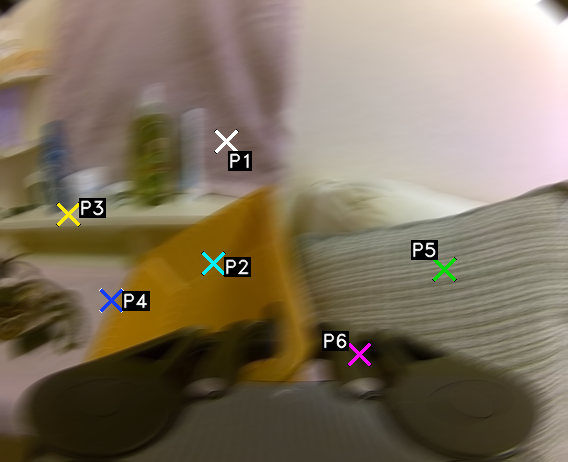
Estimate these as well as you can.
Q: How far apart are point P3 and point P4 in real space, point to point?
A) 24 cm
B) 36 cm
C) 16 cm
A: C) 16 cm
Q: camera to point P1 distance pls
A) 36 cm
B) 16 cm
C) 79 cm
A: A) 36 cm
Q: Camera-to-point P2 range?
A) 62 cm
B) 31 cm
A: B) 31 cm
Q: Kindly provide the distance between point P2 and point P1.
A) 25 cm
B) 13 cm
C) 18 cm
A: C) 18 cm
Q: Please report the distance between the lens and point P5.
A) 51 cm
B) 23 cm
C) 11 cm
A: B) 23 cm
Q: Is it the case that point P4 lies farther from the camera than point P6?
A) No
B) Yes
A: B) Yes
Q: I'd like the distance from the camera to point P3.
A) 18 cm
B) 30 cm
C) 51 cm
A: B) 30 cm
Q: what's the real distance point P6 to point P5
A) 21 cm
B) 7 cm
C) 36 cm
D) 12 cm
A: A) 21 cm
